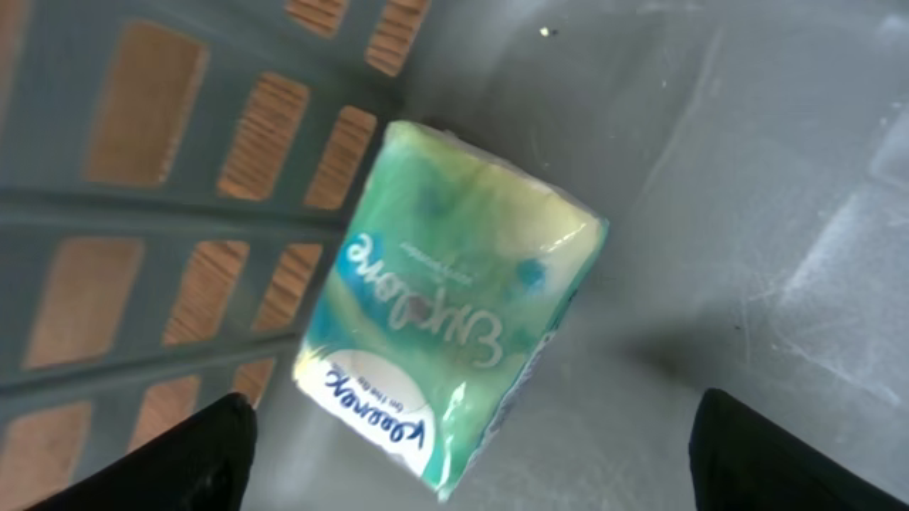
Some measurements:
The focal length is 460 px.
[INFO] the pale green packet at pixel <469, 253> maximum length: 2.9 inches
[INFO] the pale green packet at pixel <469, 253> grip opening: 2.0 inches
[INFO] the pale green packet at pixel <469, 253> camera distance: 3.8 inches
